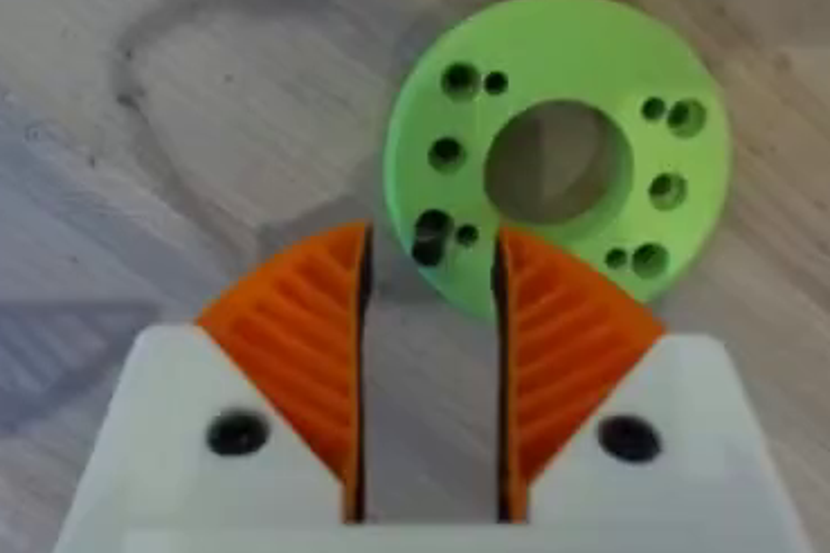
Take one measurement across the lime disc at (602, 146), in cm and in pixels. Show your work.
Actual span: about 8.6 cm
Opposite edges: (383, 165), (729, 136)
Apparent span = sqrt((729 - 383)^2 + (165 - 136)^2) = 347 px
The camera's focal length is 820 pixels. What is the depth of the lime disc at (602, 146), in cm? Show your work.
Depth = focal length * actual span / apparent span = 820 * 8.6 / 347 = 20.3 cm
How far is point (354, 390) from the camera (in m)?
0.153
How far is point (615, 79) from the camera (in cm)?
20.2
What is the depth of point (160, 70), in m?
0.220
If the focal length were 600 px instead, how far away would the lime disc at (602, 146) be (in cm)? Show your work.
Depth = focal length * actual span / apparent span = 600 * 8.6 / 347 = 14.9 cm
